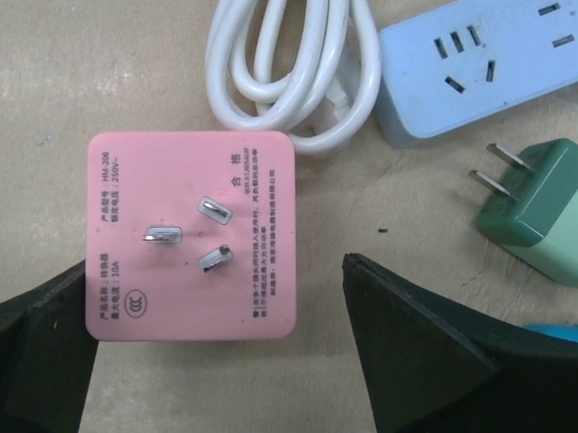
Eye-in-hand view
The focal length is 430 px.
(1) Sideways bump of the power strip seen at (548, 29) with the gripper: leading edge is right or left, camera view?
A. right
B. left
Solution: A. right
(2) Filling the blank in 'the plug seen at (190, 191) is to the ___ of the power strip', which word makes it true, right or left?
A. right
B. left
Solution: B. left
